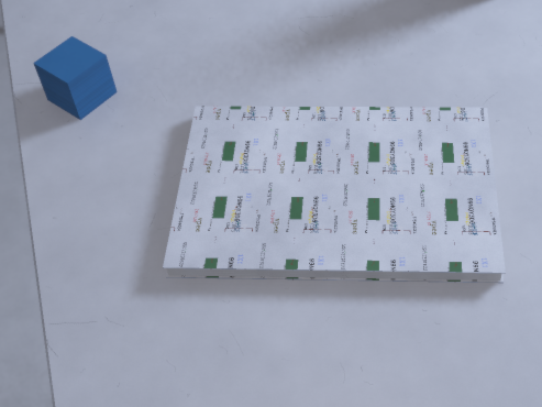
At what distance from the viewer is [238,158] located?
0.70 m

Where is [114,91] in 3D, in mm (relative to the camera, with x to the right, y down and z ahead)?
(-139, -99, 777)

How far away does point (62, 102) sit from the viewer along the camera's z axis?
76.2 cm

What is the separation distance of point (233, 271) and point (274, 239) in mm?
38

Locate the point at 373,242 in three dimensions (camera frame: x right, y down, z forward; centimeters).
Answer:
(7.5, 2.9, 63.3)

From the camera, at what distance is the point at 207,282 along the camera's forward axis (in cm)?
64.0

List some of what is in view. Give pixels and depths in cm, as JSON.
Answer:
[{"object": "block", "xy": [76, 77], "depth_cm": 73.2}, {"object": "book", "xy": [338, 196], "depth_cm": 66.4}]

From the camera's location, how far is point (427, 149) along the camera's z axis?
688 mm

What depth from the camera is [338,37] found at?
0.80 meters

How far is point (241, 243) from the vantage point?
2.111 ft

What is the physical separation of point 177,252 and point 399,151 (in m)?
0.20

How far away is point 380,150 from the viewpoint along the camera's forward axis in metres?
0.69

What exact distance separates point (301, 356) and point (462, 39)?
36.0 cm

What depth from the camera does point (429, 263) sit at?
0.62 m
